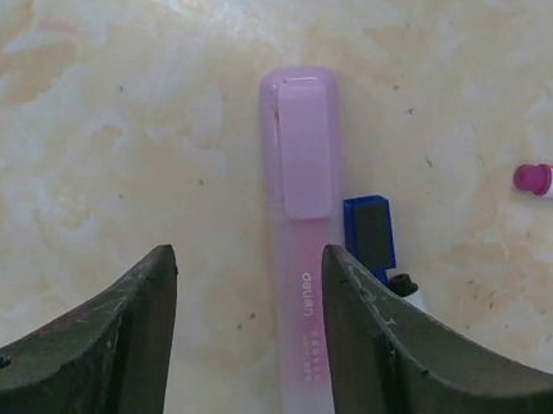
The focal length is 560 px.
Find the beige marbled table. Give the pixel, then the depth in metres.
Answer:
(105, 64), 0.173 metres

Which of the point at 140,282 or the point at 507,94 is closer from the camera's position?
the point at 140,282

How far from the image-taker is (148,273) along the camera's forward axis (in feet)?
0.389

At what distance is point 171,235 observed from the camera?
0.183 metres

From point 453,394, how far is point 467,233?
0.144 metres

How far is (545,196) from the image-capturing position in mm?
181

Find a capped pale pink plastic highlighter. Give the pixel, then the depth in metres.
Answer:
(303, 256), 0.172 metres

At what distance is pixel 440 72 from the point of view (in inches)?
7.10

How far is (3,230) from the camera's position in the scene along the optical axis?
17.9 cm

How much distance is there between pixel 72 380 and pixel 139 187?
0.387ft

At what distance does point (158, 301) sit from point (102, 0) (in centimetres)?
10.5

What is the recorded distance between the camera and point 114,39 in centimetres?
17.2

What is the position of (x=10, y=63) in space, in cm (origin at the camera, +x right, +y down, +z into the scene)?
(-8.4, -4.5, 17.1)

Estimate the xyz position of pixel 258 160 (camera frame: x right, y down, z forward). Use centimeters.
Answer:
(-0.6, -1.5, 18.1)

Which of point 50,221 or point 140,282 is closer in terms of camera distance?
point 140,282

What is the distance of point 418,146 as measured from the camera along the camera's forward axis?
0.603 feet

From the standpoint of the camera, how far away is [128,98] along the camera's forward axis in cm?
17.5

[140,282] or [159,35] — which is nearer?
[140,282]

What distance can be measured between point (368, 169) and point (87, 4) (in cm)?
10.4
